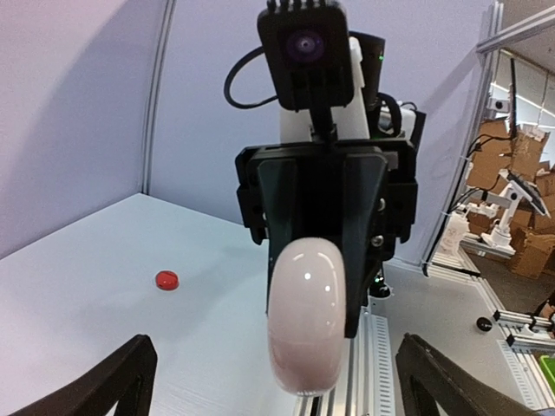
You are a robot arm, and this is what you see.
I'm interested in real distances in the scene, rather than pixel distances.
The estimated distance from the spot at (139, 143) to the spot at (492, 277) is 3531 millimeters.
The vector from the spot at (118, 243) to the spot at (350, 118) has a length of 681 millimeters.
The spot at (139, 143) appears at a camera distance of 948 millimeters.
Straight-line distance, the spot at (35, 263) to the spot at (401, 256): 1035 millimeters.
